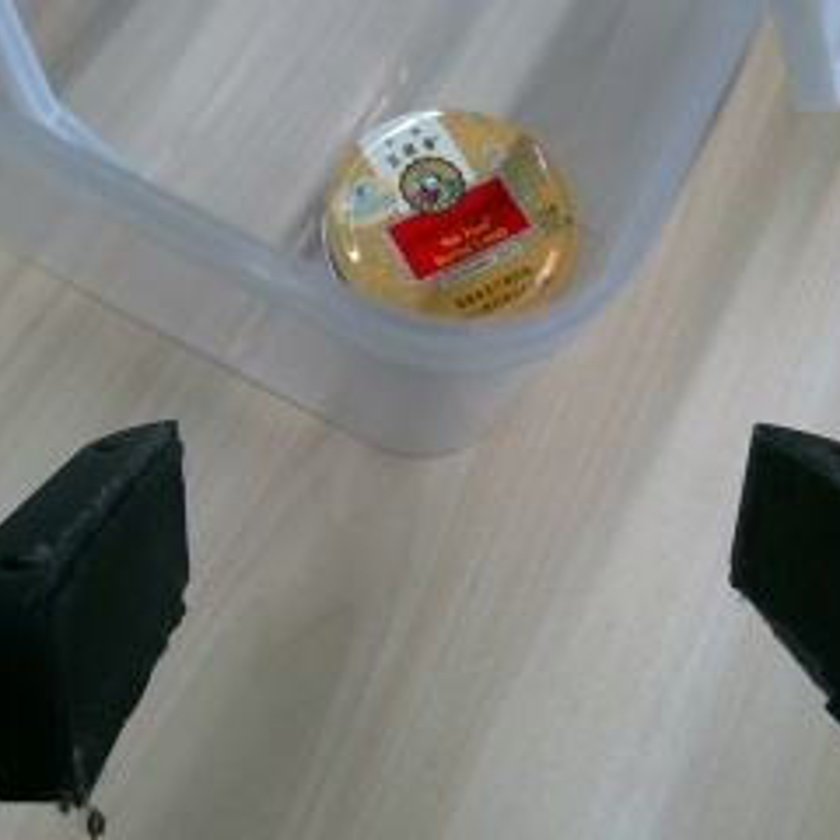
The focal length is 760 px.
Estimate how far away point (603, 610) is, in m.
0.21
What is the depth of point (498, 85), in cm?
25.2
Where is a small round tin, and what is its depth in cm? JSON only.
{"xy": [449, 211], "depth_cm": 21.0}
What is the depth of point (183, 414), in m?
0.22
